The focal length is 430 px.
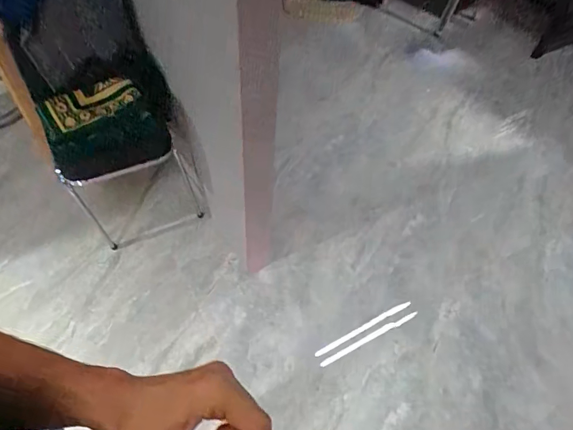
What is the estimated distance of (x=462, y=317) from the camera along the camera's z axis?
5.068 ft

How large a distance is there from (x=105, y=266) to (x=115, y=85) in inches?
26.02

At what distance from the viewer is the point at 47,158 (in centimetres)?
200.5

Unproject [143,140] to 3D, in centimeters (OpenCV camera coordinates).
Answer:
(-50.1, -25.4, 148.7)

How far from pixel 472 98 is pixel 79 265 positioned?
1977 millimetres

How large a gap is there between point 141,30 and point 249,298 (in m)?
0.988

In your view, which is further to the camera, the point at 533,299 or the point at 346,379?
the point at 533,299

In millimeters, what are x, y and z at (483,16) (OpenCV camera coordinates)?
(1002, -1002, 2296)

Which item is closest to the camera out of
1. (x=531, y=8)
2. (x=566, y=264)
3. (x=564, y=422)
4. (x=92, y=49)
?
(x=564, y=422)

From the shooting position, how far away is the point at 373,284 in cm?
163.4

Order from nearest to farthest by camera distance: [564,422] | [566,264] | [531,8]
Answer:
[564,422] → [566,264] → [531,8]

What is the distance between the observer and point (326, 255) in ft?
5.585

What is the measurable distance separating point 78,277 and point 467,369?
144.1 cm

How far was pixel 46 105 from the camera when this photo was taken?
1.381 metres

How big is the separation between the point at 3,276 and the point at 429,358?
1.629 meters

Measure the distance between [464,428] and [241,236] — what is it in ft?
3.542

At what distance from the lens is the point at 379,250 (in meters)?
1.715

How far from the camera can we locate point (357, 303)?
1.598 m

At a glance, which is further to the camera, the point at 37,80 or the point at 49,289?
the point at 49,289

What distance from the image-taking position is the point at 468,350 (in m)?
1.442

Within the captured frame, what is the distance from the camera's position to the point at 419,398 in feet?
4.480

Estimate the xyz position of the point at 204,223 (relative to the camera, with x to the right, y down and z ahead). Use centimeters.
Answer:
(-35.6, 4.2, 183.2)

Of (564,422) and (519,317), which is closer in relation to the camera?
(564,422)
